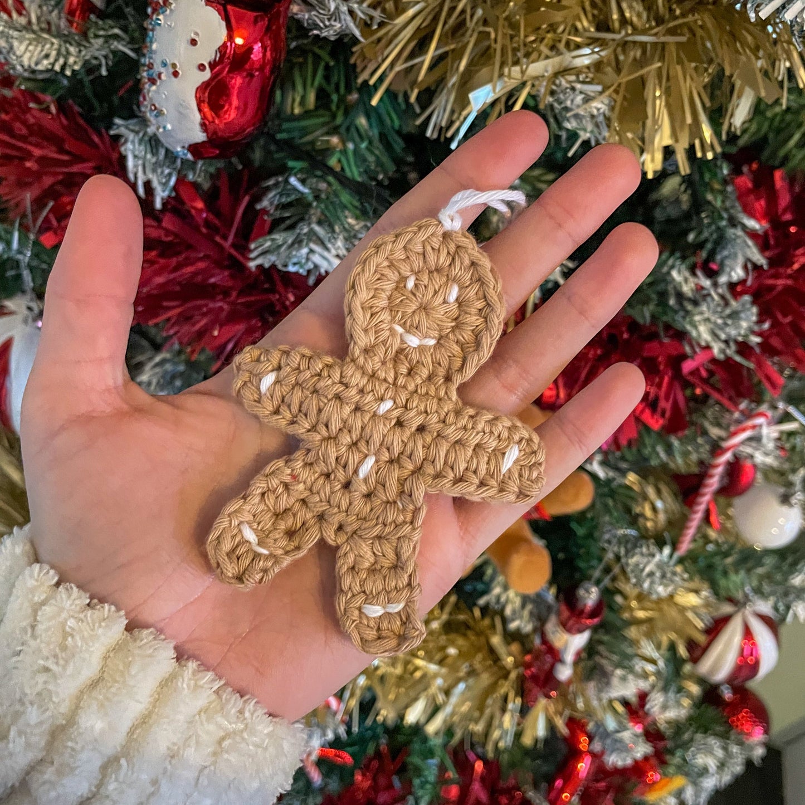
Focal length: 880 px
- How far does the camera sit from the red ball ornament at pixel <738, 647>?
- about 50.8 centimetres
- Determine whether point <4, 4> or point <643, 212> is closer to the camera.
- point <4, 4>
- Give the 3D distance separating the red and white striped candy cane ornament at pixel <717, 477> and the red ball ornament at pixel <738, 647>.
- about 11.7 centimetres
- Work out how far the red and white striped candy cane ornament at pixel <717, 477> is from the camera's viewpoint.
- about 45.9 centimetres
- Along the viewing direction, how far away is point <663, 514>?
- about 49.1 centimetres
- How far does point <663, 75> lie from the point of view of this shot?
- about 36.4 centimetres
